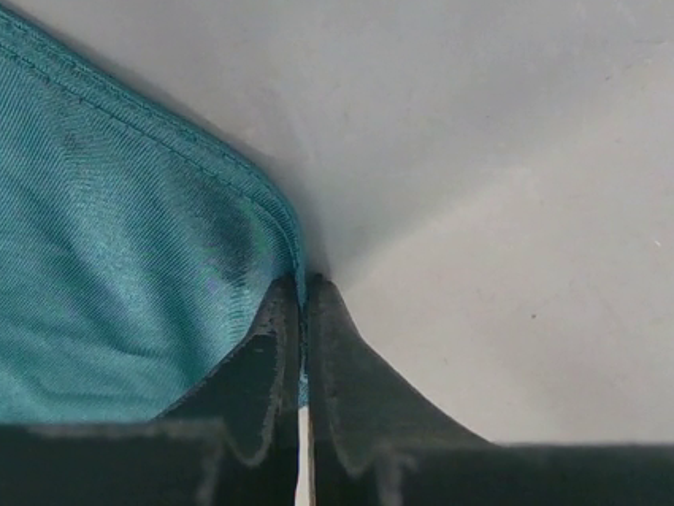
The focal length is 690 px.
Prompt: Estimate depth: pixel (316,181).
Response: Around 5.1 inches.

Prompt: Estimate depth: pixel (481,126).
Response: Around 4.7 inches.

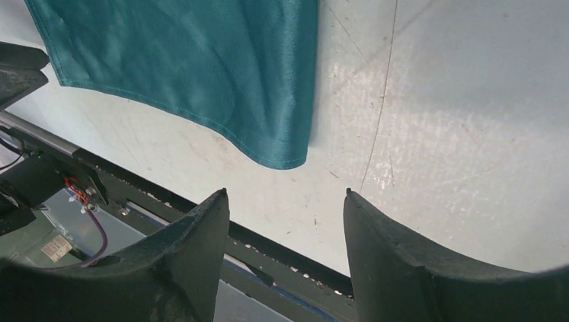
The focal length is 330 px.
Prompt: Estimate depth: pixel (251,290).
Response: Around 16.0 inches.

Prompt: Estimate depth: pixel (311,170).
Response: Around 8.7 inches.

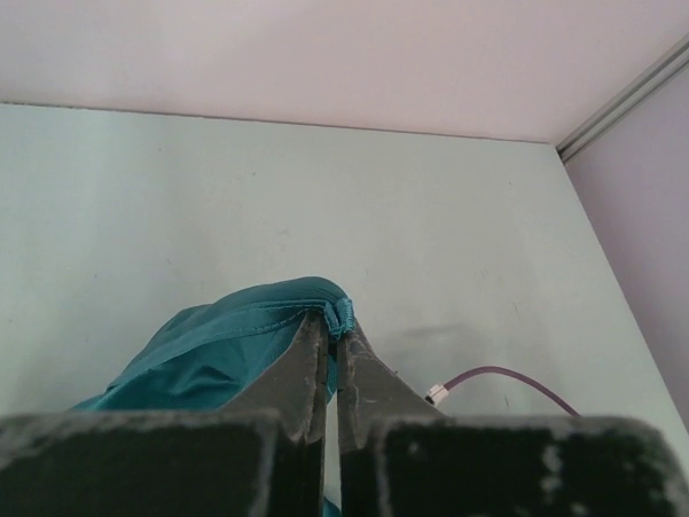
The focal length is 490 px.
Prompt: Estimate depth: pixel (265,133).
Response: Around 27.3 inches.

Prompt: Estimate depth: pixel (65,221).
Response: Around 21.0 inches.

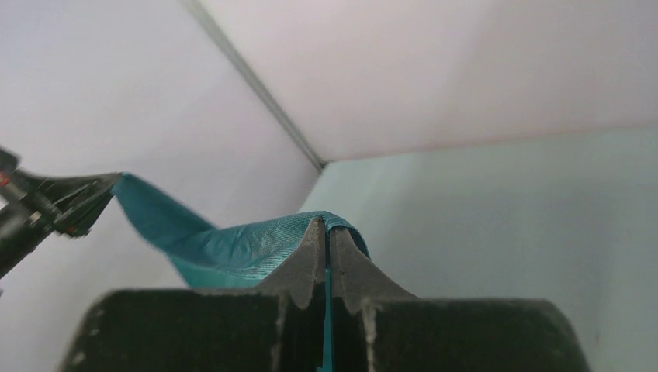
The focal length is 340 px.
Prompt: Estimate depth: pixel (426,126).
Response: Around 35.2 inches.

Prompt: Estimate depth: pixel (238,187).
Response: Around 40.8 inches.

